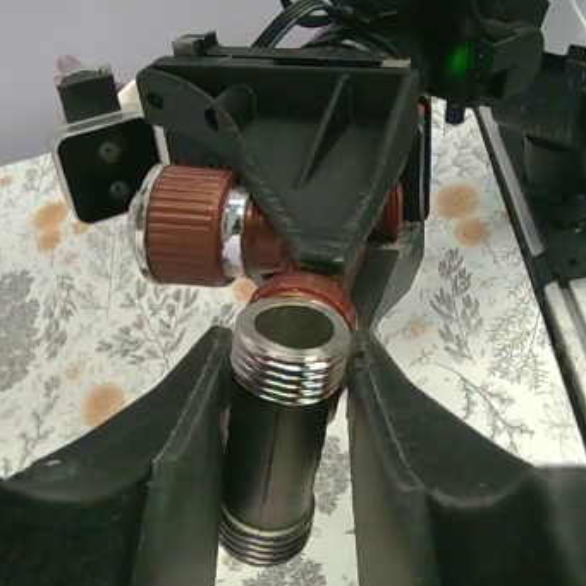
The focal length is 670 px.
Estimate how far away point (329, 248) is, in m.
0.160
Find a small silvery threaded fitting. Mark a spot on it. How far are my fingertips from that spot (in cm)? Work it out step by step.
Where the fingertips would meet: pixel (287, 340), depth ≈ 14.9 cm
Small silvery threaded fitting: pixel (291, 341), depth ≈ 12.8 cm
Ahead = object depth - fingertip depth = 12.8 - 14.9 = -2.1 cm
Right of the fingertips ≈ 0.1 cm
Down from the fingertips ≈ -0.2 cm
Straight-line distance = √(ahead² + right² + down²) = √((-2.1)² + 0.1² + (-0.2)²) = 2.1 cm
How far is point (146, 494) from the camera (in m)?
0.067
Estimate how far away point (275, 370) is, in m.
0.118
